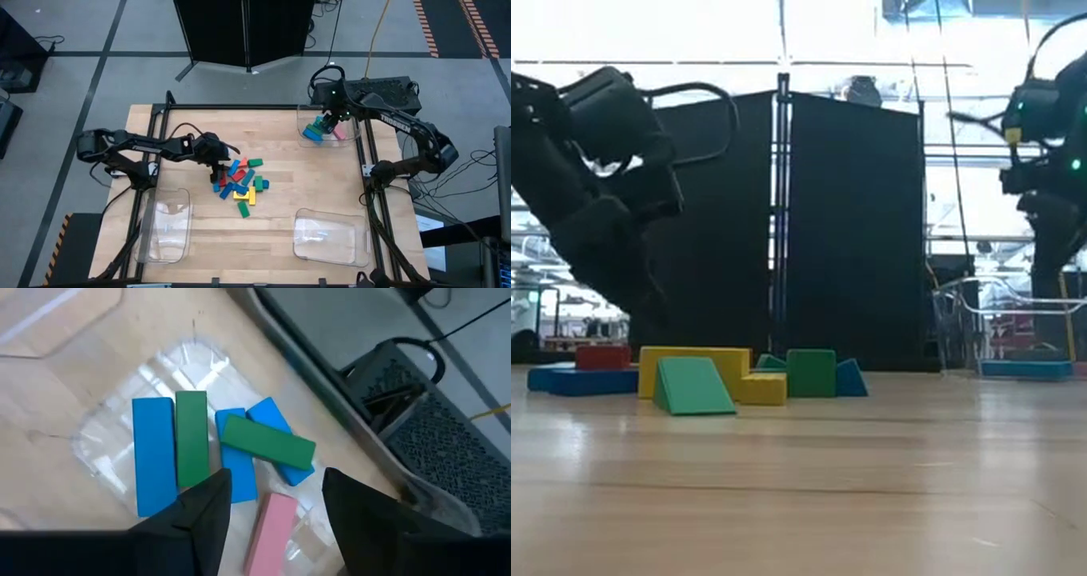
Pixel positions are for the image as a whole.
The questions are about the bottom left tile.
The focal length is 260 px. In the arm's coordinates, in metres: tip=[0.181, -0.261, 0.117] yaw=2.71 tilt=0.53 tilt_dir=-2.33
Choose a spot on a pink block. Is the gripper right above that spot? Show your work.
Pink block: at (268, 524)
Spot straight below the gripper: (247, 474)
Offset right in the image ~ 0.019 m
Offset up in the image ~ -0.042 m
Image right, in the arm's axes = (cos(yaw), sin(yaw)) = (cos(2.71), sin(2.71)) = (-0.908, 0.418)
Image up, in the arm's axes = (-sin(yaw), cos(yaw)) = (-0.418, -0.908)
Move = offset right * image right + offset up * image up = 0.019 * (-0.908, 0.418) + (-0.042) * (-0.418, -0.908) = (0.000, 0.046) m
Target = tip + move = (0.181, -0.261) + (0.000, 0.046) = (0.181, -0.215) m
Length of the move = sqrt(0.000**2 + 0.046**2) = 0.046 m
Lined up (within 0.02 m)? 0.046 >= 0.02, so no
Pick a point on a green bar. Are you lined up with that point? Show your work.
Green bar: at (191, 438)
Spot straight below the gripper: (247, 474)
Offset right in the image ~ -0.044 m
Offset up in the image ~ 0.027 m
Image right, in the arm's axes = (cos(yaw), sin(yaw)) = (cos(2.71), sin(2.71)) = (-0.908, 0.418)
Image up, in the arm's axes = (-sin(yaw), cos(yaw)) = (-0.418, -0.908)
Move = offset right * image right + offset up * image up = -0.044 * (-0.908, 0.418) + 0.027 * (-0.418, -0.908) = (0.029, -0.043) m
Target = tip + move = (0.181, -0.261) + (0.029, -0.043) = (0.210, -0.304) m
Length of the move = sqrt(0.029**2 + (-0.043)**2) = 0.052 m
Lined up (within 0.02 m)? 0.052 >= 0.02, so no
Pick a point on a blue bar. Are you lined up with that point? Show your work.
Blue bar: at (153, 454)
Spot straight below the gripper: (247, 474)
Offset right in the image ~ -0.072 m
Offset up in the image ~ 0.013 m
Image right, in the arm's axes = (cos(yaw), sin(yaw)) = (cos(2.71), sin(2.71)) = (-0.908, 0.418)
Image up, in the arm's axes = (-sin(yaw), cos(yaw)) = (-0.418, -0.908)
Move = offset right * image right + offset up * image up = -0.072 * (-0.908, 0.418) + 0.013 * (-0.418, -0.908) = (0.060, -0.042) m
Target = tip + move = (0.181, -0.261) + (0.060, -0.042) = (0.241, -0.303) m
Length of the move = sqrt(0.060**2 + (-0.042)**2) = 0.073 m
Lined up (within 0.02 m)? 0.073 >= 0.02, so no
